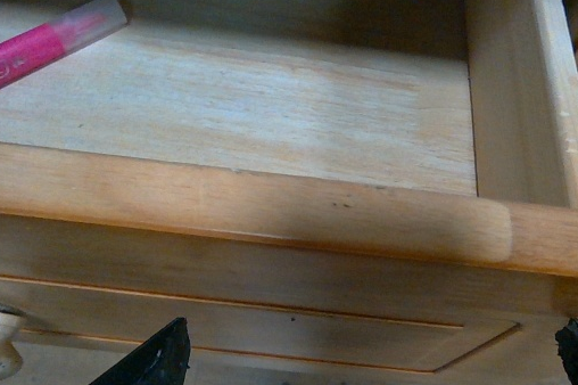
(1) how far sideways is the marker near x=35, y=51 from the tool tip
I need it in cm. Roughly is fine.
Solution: 15cm left
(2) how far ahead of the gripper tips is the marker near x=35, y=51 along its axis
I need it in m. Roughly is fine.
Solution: 0.16m
